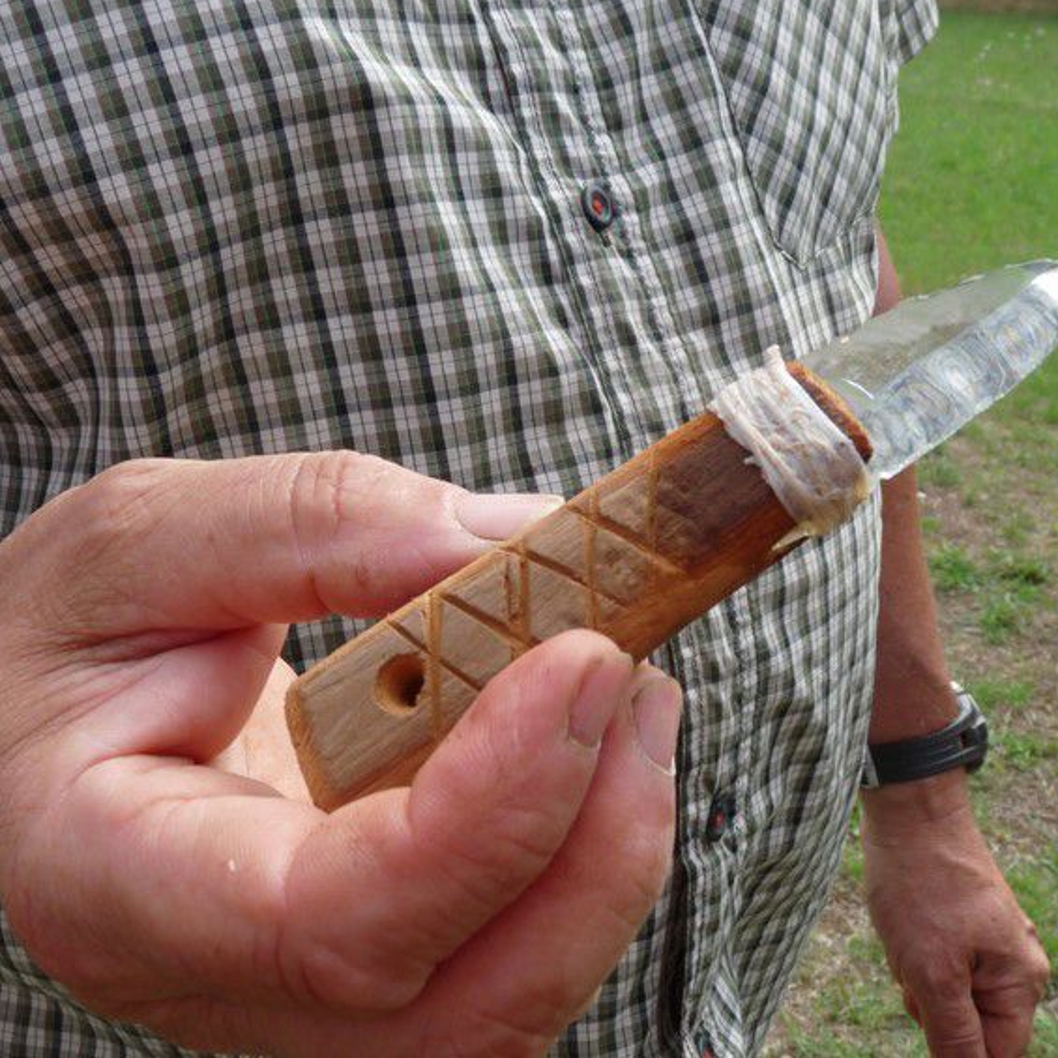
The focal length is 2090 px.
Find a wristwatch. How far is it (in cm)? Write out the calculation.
Pixel: (929, 749)
Edge pixels: (860, 779), (987, 725)
Size in the image = sqrt((987 - 860)**2 + (779 - 725)**2) = 138 px
Actual size ~ 6.3 cm
Depth = focal length * actual size / size in the image = 2090 * 6.3 / 138 = 95.4 cm
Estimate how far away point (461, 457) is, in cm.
67.2
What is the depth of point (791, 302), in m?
0.75
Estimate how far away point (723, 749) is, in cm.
72.0
